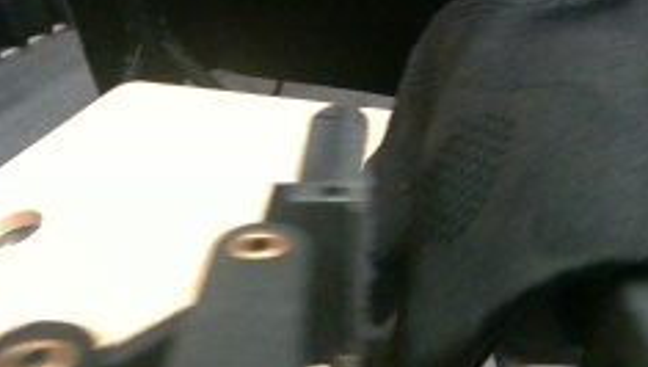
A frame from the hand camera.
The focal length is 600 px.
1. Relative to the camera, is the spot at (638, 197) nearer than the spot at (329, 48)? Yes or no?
Yes
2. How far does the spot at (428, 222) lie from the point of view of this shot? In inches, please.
Roughly 3.3 inches
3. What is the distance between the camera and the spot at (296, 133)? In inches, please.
Roughly 22.8 inches
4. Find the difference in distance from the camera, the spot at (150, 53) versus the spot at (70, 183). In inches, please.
Roughly 28.2 inches
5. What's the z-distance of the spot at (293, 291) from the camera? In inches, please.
Roughly 2.7 inches
